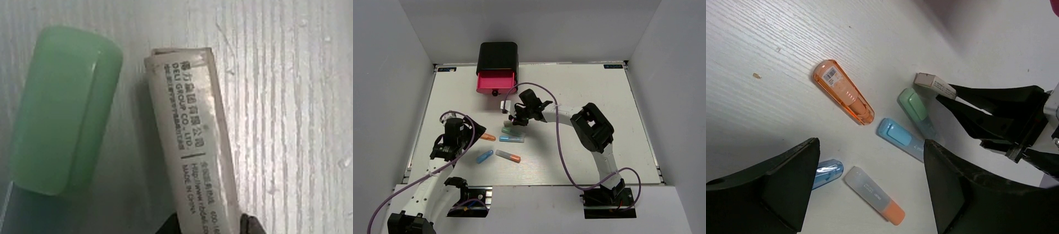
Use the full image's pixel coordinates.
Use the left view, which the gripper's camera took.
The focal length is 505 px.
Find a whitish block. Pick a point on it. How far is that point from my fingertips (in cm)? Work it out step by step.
Where the fingertips would meet: at (215, 228), depth ≈ 14.9 cm
Whitish block: at (193, 159), depth ≈ 12.2 cm
Ahead = object depth − fingertip depth = 12.2 − 14.9 = -2.7 cm
Right of the fingertips ≈ -0.4 cm
Down from the fingertips ≈ -2.0 cm
Total distance = √(ahead² + right² + down²) = √((-2.7)² + (-0.4)² + (-2.0)²) = 3.4 cm
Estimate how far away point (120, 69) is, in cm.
14.5
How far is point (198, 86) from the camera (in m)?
0.121
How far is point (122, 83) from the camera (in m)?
0.149
